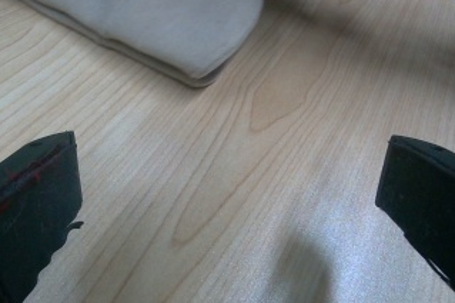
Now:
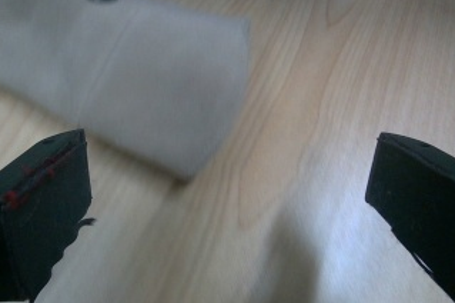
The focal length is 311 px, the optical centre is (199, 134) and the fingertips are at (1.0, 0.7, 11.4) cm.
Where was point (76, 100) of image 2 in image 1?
[109, 11]
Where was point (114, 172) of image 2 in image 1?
[135, 83]
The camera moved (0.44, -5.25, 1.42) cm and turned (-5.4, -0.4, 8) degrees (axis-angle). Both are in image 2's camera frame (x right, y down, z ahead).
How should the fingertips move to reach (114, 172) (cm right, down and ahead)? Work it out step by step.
Same point in image 1: (135, 83)
Lens distortion: small
Corrected for the turn = (135, 83) rotated by (5.4, 0.4, -8) degrees = (127, 62)
Shift in y = 62 − 172 = -110 px
Pixels from centre = 62 − 134 = -72 px
Depth = (focal length × move down − pixels from centre × move ahead) ÷ shift = (311 × (-5.25) − (-72) × 1.42) ÷ (-110) = (-1632.75 − (-102.24)) ÷ (-110) = -1530.51 ÷ (-110) = 13.9 cm
Right of the camera = (x − centre x) × depth ÷ focal length = (114 − 199) × 13.9 ÷ 311 = -3.8 cm
Down from the camera = (y − centre y) × depth ÷ focal length = (172 − 134) × 13.9 ÷ 311 = 1.7 cm
From the fingertips = (right, down, depth) − fingertips = (-3.8, 1.7, 13.9) − (1.0, 0.7, 11.4) = (-4.8, 1.0, 2.5) cm
Between the fingers? no
